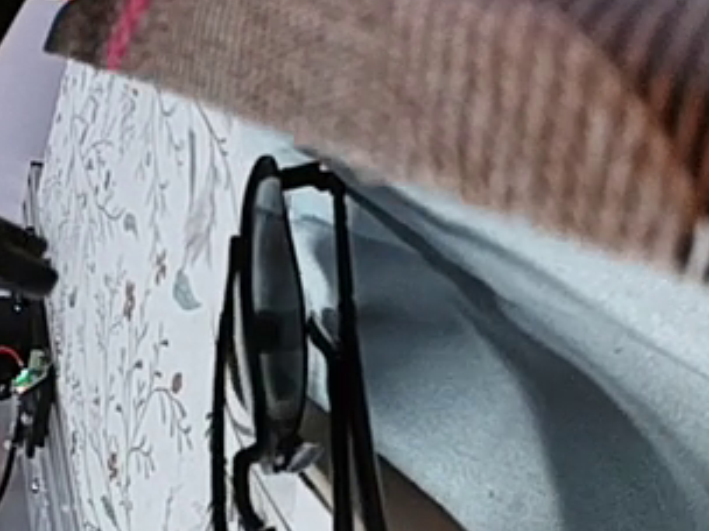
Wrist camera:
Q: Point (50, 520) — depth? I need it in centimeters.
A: The camera is 46 cm from point (50, 520).
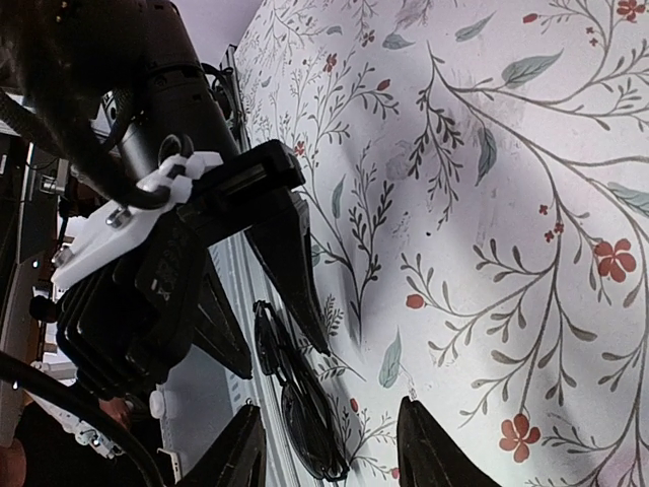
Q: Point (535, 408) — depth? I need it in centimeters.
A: The camera is 10 cm from point (535, 408).
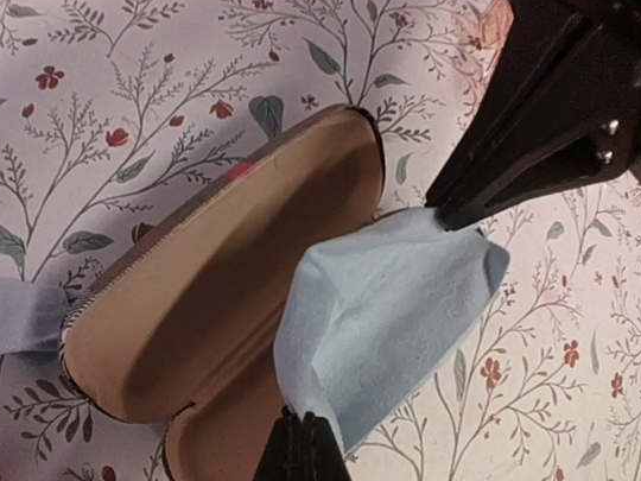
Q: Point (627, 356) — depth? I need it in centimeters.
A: The camera is 24 cm from point (627, 356).
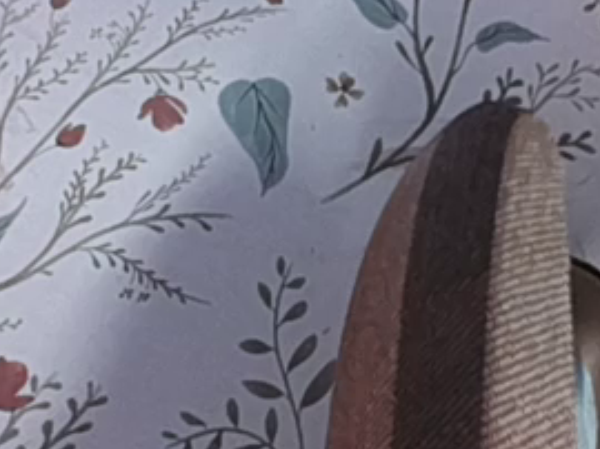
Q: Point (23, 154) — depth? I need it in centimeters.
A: The camera is 18 cm from point (23, 154).
